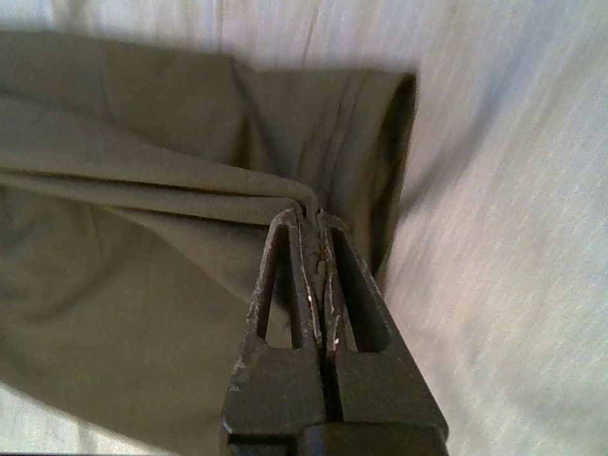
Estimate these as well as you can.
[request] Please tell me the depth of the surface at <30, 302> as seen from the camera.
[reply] 8.2 in.
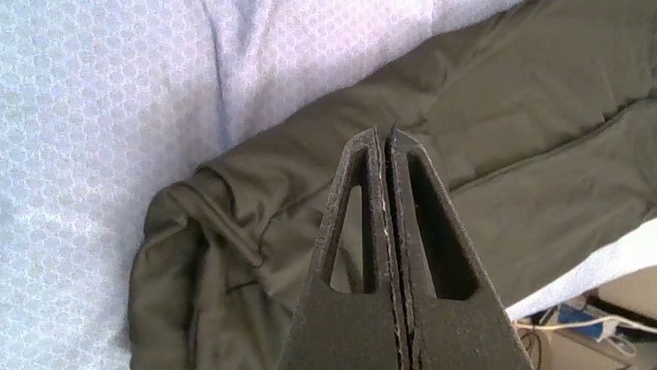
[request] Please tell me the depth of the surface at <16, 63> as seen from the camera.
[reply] 8.8 in.
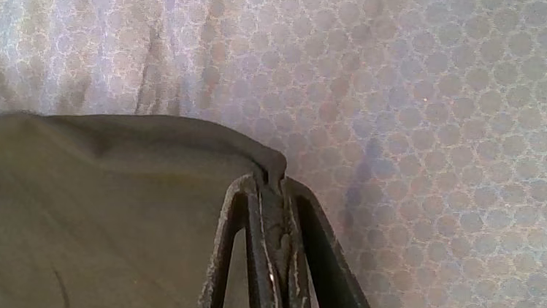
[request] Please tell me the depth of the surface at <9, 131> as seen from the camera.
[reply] 7.8 in.
